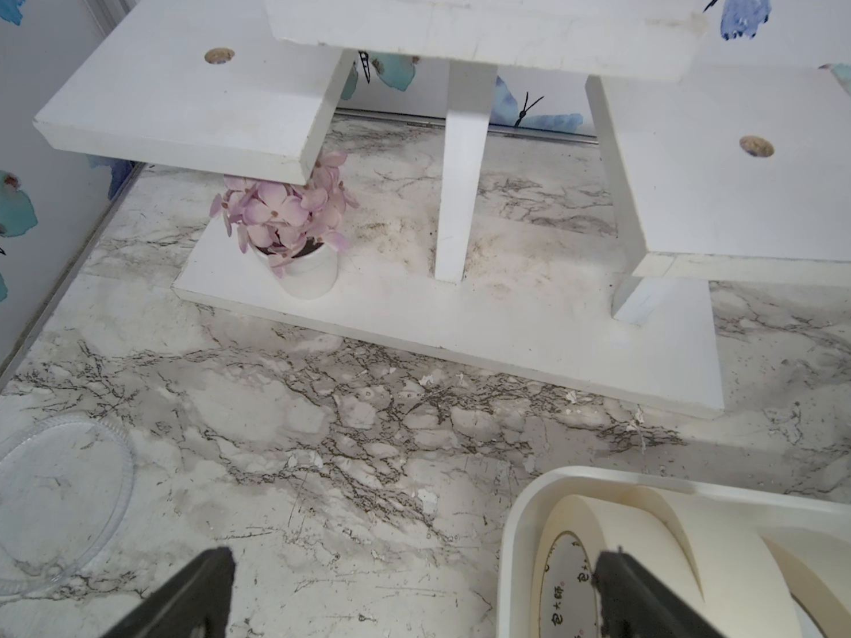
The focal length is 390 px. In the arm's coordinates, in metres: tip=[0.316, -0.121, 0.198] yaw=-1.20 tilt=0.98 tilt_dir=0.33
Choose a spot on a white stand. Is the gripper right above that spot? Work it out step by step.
White stand: at (471, 92)
Where the gripper would land: (399, 578)
Offset right in the picture ≈ 0.033 m
Offset up in the picture ≈ 0.214 m
Picture right, in the arm's axes = (cos(yaw), sin(yaw)) = (cos(-1.20), sin(-1.20)) = (0.362, -0.932)
Picture up, in the arm's axes = (-sin(yaw), cos(yaw)) = (0.932, 0.362)
Move = offset right · picture right + offset up · picture up = 0.033 · (0.362, -0.932) + 0.214 · (0.932, 0.362) = (0.211, 0.047) m
Target = tip + move = (0.316, -0.121) + (0.211, 0.047) = (0.527, -0.074) m
Distance to move = √(0.211² + 0.047²) = 0.216 m
Lined up (within 0.02 m)? 0.216 ≥ 0.02, so no
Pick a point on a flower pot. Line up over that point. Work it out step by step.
Flower pot: at (310, 276)
Where the gripper would land: (399, 578)
Offset right in the picture ≈ -0.072 m
Offset up in the picture ≈ 0.192 m
Picture right, in the arm's axes = (cos(yaw), sin(yaw)) = (cos(-1.20), sin(-1.20)) = (0.362, -0.932)
Picture up, in the arm's axes = (-sin(yaw), cos(yaw)) = (0.932, 0.362)
Move = offset right · picture right + offset up · picture up = -0.072 · (0.362, -0.932) + 0.192 · (0.932, 0.362) = (0.153, 0.137) m
Target = tip + move = (0.316, -0.121) + (0.153, 0.137) = (0.469, 0.016) m
Distance to move = √(0.153² + 0.137²) = 0.205 m
Already lined up (within 0.02 m)? 0.205 ≥ 0.02, so no
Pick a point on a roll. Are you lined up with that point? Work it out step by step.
Roll: at (747, 609)
Where the gripper would land: (399, 578)
Offset right in the picture ≈ 0.136 m
Offset up in the picture ≈ -0.012 m
Picture right, in the arm's axes = (cos(yaw), sin(yaw)) = (cos(-1.20), sin(-1.20)) = (0.362, -0.932)
Picture up, in the arm's axes = (-sin(yaw), cos(yaw)) = (0.932, 0.362)
Move = offset right · picture right + offset up · picture up = 0.136 · (0.362, -0.932) + (-0.012) · (0.932, 0.362) = (0.038, -0.131) m
Target = tip + move = (0.316, -0.121) + (0.038, -0.131) = (0.354, -0.252) m
Distance to move = √(0.038² + (-0.131)²) = 0.136 m
Lined up (within 0.02 m)? 0.136 ≥ 0.02, so no
